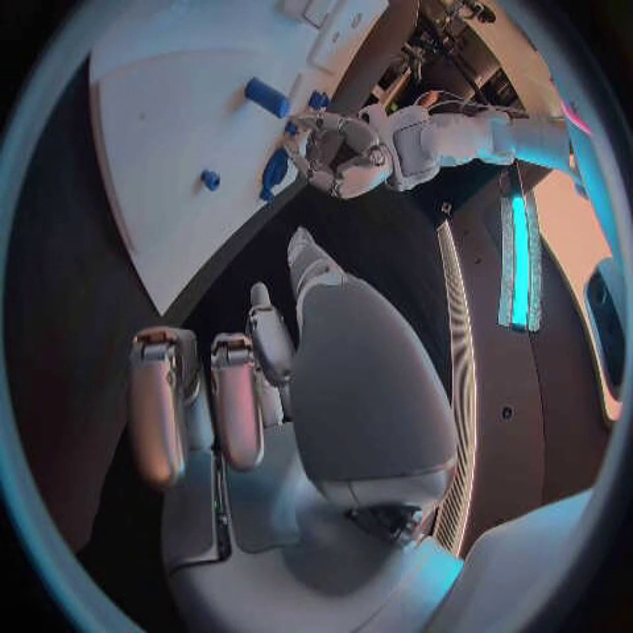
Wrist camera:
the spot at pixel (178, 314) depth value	265 mm
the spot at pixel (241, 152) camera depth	163 mm
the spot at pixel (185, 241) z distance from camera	169 mm
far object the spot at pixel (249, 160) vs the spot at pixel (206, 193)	The spot at pixel (249, 160)
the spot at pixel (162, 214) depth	112 mm
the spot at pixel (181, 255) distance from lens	175 mm
